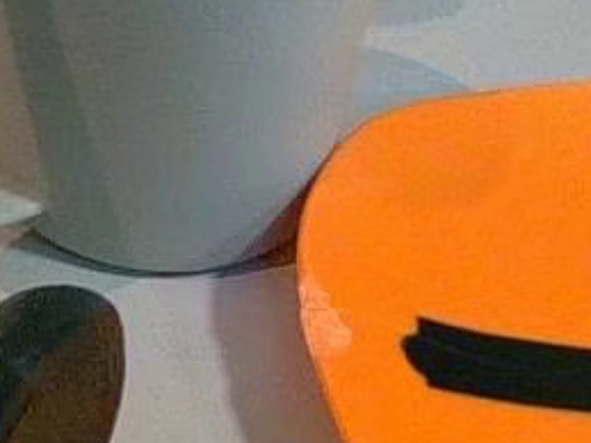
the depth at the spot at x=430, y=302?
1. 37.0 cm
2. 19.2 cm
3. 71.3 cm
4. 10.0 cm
2. 19.2 cm
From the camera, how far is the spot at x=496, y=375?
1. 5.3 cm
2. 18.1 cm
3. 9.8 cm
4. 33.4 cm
2. 18.1 cm
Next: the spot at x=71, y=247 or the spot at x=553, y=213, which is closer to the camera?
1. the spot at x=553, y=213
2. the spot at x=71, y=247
2. the spot at x=71, y=247
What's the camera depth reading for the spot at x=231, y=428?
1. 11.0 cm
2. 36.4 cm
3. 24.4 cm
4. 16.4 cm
4. 16.4 cm
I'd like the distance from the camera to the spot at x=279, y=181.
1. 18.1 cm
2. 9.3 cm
1. 18.1 cm
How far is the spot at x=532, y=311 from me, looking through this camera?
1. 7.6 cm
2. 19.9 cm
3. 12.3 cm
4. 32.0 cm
2. 19.9 cm
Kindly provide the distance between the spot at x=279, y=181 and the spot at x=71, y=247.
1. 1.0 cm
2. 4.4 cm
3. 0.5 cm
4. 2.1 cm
2. 4.4 cm
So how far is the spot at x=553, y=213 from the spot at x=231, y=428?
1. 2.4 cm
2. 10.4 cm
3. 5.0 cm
2. 10.4 cm
